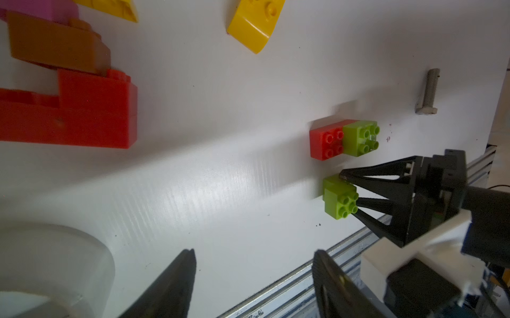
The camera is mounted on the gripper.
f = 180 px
Quick one: is the brown brick seen at column 50, row 44 leftward of the tool tip?
yes

nearest to the jaws — the pink brick seen at column 54, row 10 or the grey bolt seen at column 427, row 109?
the pink brick

By how much should the gripper move forward to bring its tips level with the brown brick seen at column 50, row 44?
about 1.6 in

